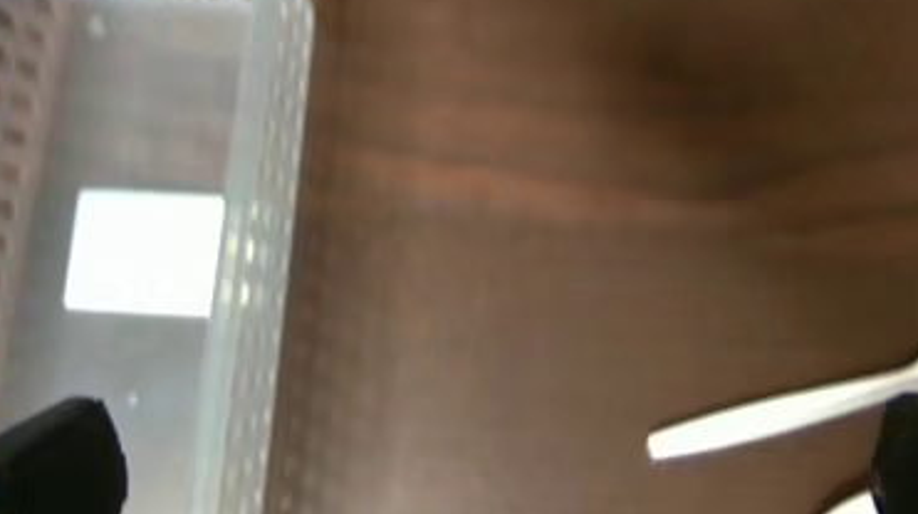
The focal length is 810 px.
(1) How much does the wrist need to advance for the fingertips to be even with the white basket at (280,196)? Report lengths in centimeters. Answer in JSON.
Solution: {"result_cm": 18.1}
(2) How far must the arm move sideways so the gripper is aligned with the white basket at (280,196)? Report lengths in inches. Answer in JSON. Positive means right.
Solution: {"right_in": -2.8}
